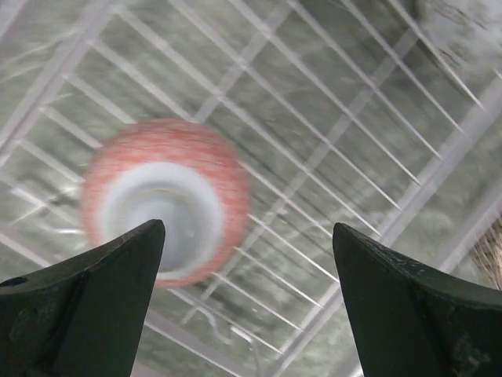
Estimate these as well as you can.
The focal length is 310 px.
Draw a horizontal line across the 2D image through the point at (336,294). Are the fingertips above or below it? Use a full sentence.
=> In the 2D image, the fingertips are above the point at (336,294).
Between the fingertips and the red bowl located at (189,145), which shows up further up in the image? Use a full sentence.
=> The red bowl located at (189,145) is further up in the image.
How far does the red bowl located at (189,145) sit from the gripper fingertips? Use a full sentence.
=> Distance from the claw tips to the red bowl located at (189,145) is estimated at 6.2 centimetres.
